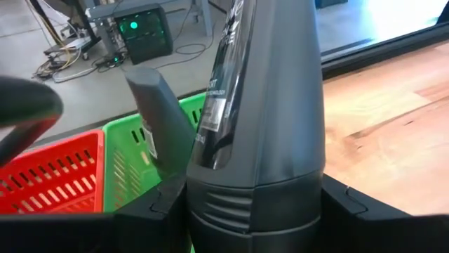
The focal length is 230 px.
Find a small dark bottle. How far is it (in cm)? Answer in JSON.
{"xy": [169, 130], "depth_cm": 13.3}
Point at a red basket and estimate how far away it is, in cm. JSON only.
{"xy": [52, 178], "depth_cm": 18.5}
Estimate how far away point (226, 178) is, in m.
0.063
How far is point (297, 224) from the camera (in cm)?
6.3
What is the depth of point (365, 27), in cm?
248.4
